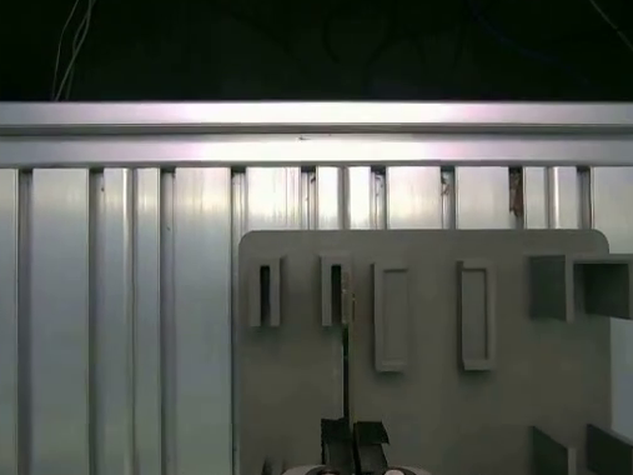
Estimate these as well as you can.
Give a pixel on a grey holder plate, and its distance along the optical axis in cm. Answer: <483, 419>, 26.9 centimetres
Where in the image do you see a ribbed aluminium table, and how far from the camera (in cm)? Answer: <73, 320>, 27.4 centimetres
